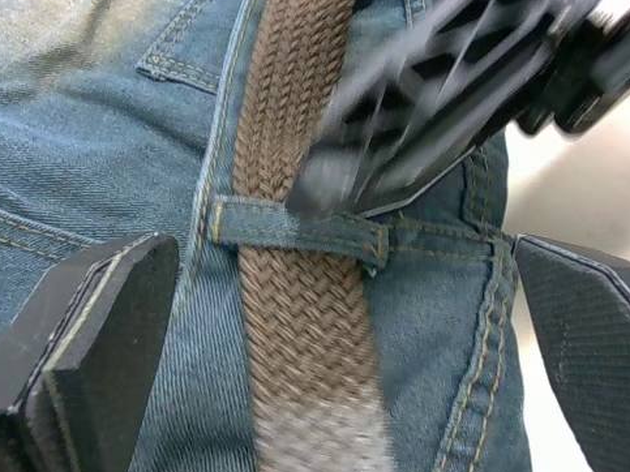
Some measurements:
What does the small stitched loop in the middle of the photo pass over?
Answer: the brown braided strap
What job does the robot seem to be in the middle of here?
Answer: handling a belt on jeans
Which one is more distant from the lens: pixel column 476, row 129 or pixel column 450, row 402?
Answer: I'd go with pixel column 450, row 402.
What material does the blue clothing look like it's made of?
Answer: denim
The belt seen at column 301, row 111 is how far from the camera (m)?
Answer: About 0.169 m.
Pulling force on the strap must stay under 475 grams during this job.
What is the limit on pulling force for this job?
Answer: 475 grams
